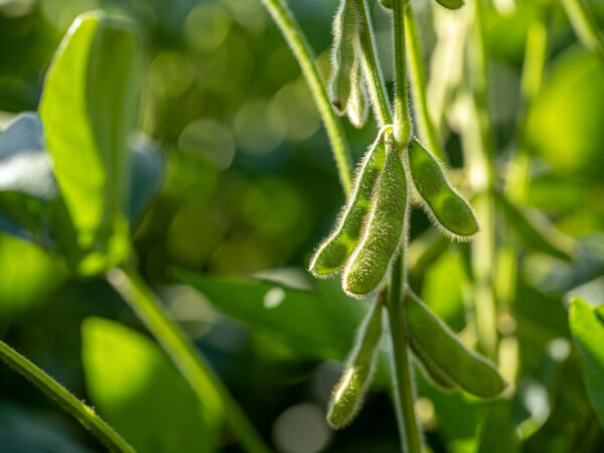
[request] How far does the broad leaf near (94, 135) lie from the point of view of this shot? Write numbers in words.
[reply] Nineteen inches.
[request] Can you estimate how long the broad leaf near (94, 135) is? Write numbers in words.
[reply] Four inches.
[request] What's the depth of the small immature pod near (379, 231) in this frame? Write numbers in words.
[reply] Thirteen inches.
